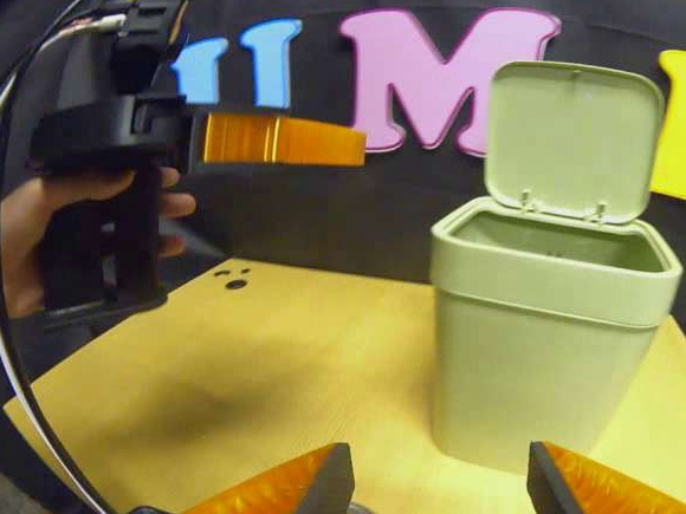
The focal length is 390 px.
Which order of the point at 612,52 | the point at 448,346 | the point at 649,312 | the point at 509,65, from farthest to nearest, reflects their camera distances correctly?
the point at 612,52 > the point at 509,65 > the point at 448,346 > the point at 649,312

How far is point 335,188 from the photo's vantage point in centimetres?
73.6

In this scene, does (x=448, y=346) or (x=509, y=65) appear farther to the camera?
(x=509, y=65)

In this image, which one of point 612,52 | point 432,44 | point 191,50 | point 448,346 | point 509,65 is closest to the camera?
point 448,346

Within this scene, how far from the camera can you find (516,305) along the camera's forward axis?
0.248 metres

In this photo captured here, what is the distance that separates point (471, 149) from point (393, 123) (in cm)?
14.1

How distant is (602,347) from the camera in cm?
21.7

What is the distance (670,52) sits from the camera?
322mm

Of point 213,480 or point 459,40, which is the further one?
point 459,40

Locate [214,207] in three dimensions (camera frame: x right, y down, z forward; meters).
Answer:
(-0.329, -0.143, 0.911)

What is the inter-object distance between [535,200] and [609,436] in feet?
1.143

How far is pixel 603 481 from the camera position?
7.9 cm

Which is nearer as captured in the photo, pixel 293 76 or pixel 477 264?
pixel 477 264

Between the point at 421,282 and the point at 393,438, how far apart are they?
0.451 m

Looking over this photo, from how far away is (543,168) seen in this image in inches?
14.88

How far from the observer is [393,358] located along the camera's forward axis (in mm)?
562

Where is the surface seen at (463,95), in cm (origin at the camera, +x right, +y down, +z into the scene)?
(17.1, -29.6, 52.9)

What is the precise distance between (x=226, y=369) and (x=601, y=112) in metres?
0.653

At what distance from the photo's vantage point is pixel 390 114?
23.52 inches

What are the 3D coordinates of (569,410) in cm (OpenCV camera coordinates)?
(18.5, 14.8, 25.2)

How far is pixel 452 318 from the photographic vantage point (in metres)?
0.290

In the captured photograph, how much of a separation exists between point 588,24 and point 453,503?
74.0 cm

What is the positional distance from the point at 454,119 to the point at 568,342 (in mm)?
461
